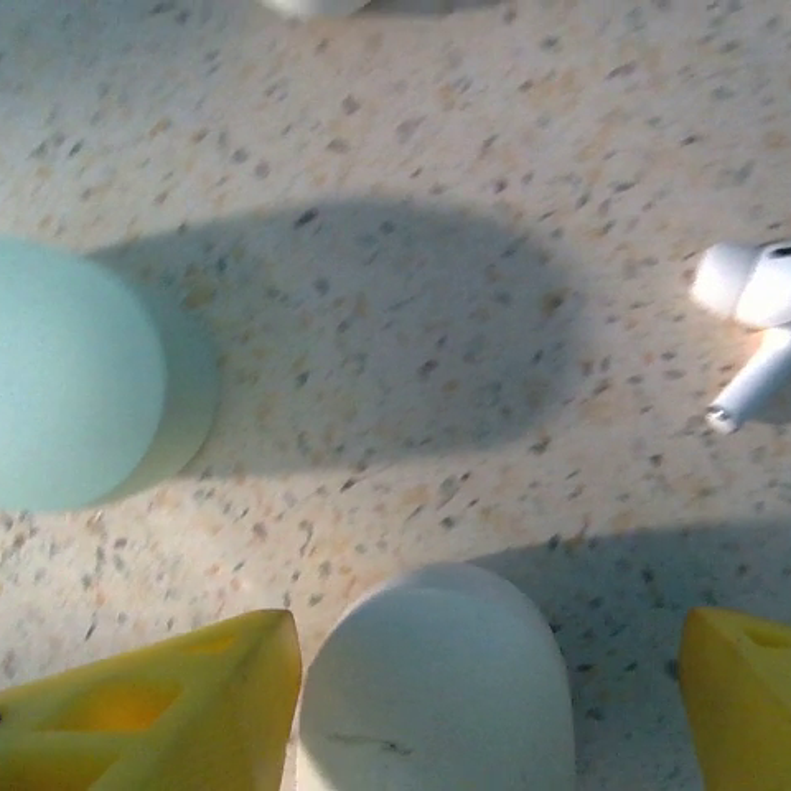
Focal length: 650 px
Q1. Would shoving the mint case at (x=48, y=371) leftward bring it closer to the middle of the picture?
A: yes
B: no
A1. B

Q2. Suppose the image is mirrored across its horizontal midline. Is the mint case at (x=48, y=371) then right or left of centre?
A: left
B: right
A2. A

